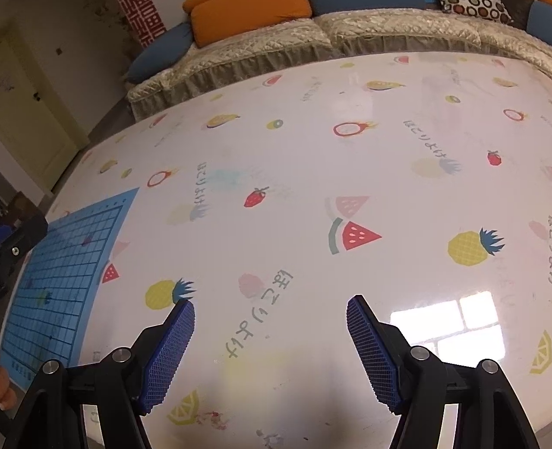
> In this image, which is closer: point <297, 297> or the mat at <72, 256>?
Point <297, 297>
> Which is the far one, point <74, 255> or the fruit-print tablecloth at <310, 169>?
Point <74, 255>
> Range to point <309, 167>?
11.2 in
> Which is closer to where the photo was taken from, point <193, 263> or point <388, 107>?
Point <193, 263>
> How far off is point <162, 213> from whoever took this picture?
12.3 in
